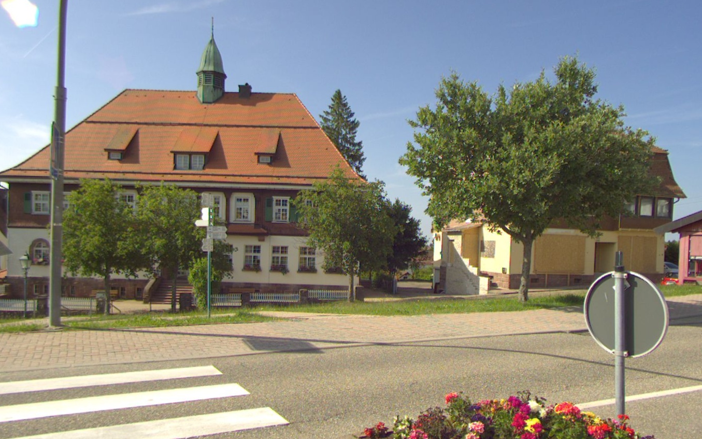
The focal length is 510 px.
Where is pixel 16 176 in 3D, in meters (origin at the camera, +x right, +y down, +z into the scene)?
(-25.17, -3.09, 37.64)

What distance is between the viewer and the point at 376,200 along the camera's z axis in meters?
30.7

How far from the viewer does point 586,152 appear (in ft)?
41.9

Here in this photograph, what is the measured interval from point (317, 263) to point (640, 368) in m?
32.4

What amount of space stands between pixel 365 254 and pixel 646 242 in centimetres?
2395

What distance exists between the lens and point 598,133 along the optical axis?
12101 mm

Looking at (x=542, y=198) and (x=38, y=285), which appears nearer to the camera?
(x=542, y=198)

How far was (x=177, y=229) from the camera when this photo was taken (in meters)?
29.4

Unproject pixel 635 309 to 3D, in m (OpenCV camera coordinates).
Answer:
(2.01, 0.62, 3.68)

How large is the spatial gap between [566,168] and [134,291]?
34.3 metres

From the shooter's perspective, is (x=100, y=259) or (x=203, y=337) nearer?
(x=203, y=337)

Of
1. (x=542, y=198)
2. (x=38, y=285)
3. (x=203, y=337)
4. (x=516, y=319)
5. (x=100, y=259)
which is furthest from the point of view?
(x=38, y=285)

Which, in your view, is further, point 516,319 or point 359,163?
point 359,163

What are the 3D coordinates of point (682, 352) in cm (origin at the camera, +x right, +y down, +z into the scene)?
(524, 203, 821)

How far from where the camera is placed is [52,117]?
8.24 metres

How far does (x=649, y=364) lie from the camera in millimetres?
7198

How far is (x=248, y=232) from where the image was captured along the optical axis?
38.1m

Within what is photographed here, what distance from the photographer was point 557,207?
45.6 ft

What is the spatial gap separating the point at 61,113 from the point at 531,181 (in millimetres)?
10066

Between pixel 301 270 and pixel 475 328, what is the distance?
95.5ft

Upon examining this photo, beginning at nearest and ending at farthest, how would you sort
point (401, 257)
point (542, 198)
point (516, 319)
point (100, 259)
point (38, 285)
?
point (516, 319) < point (542, 198) < point (100, 259) < point (38, 285) < point (401, 257)

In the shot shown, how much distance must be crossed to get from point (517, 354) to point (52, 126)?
8.08 m

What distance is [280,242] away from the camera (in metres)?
38.7
